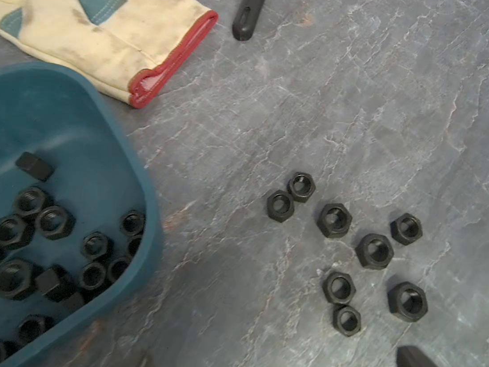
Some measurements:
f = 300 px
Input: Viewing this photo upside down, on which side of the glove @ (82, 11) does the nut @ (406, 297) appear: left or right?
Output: left
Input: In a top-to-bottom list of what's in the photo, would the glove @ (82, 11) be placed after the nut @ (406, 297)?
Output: no
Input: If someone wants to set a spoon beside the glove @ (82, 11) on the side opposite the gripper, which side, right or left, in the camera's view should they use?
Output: left
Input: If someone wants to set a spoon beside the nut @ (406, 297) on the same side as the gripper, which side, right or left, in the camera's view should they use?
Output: left
